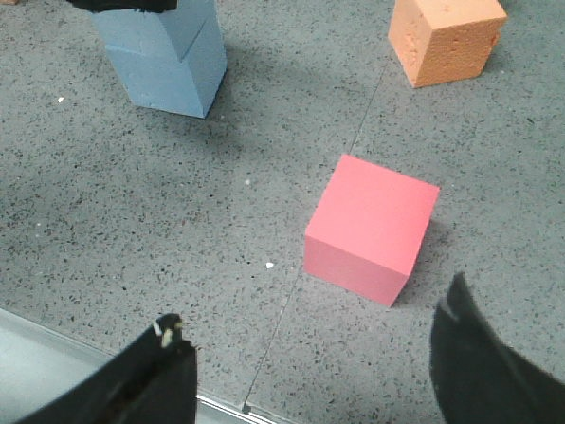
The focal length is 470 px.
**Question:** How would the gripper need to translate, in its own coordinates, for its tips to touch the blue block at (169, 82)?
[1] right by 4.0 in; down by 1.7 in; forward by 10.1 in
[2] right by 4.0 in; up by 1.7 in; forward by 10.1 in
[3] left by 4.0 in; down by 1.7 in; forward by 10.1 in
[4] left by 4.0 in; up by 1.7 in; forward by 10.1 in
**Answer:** 4

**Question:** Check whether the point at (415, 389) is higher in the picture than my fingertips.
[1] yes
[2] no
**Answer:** 2

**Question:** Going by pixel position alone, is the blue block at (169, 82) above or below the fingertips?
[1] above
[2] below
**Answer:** 1

